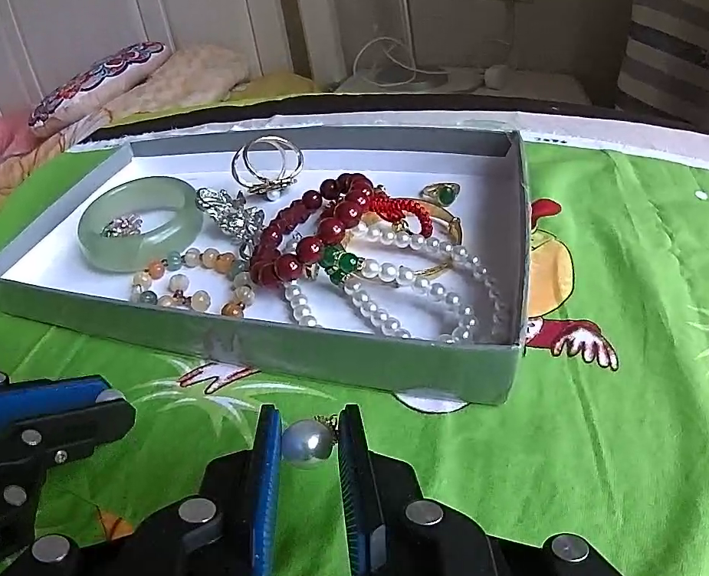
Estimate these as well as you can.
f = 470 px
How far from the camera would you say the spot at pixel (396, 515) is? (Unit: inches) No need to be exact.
3 inches
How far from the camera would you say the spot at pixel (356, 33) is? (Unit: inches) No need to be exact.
38 inches
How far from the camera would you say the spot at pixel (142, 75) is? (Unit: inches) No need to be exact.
35 inches
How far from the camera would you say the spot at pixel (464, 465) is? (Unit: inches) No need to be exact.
6 inches
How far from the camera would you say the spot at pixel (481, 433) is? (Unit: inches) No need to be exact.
6 inches
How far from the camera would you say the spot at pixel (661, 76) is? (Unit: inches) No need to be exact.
22 inches
